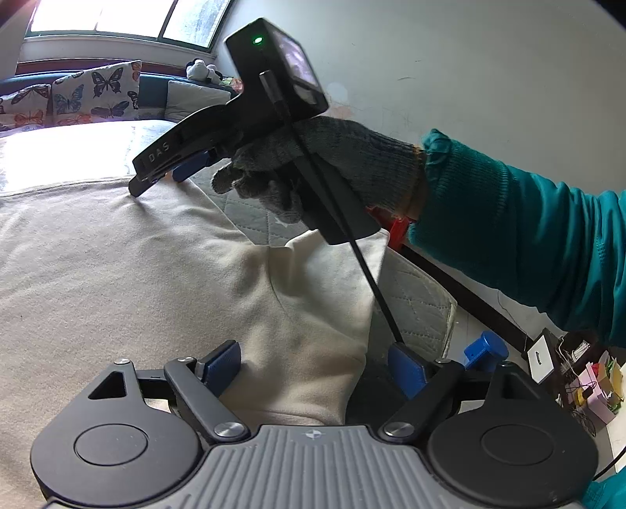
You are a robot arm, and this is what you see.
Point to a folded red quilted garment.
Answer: Not visible
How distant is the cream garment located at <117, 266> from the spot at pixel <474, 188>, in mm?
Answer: About 266 mm
